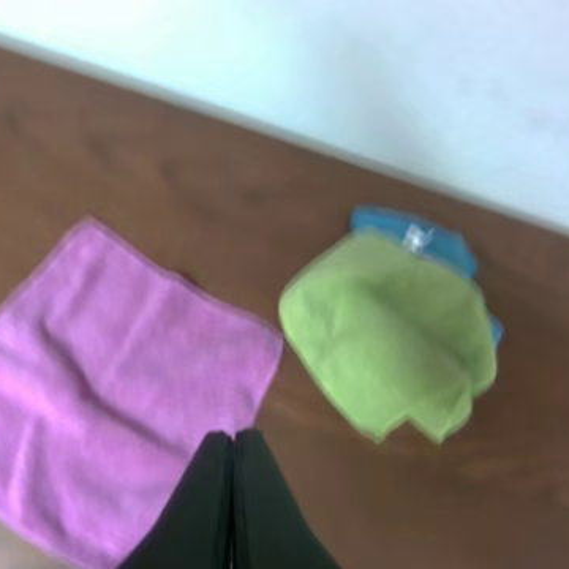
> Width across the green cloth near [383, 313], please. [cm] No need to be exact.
23
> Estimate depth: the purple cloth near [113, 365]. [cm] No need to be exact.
53
